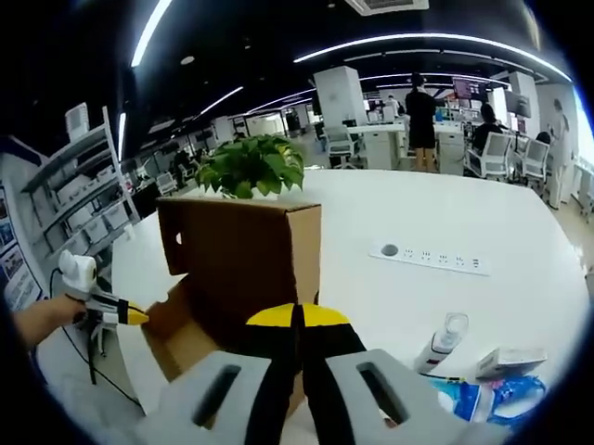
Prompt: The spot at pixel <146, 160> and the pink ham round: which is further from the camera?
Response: pink ham round not found

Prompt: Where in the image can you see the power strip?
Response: <432, 258>

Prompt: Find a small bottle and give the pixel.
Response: <444, 338>

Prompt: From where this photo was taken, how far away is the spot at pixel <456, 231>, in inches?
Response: roughly 14.9 inches

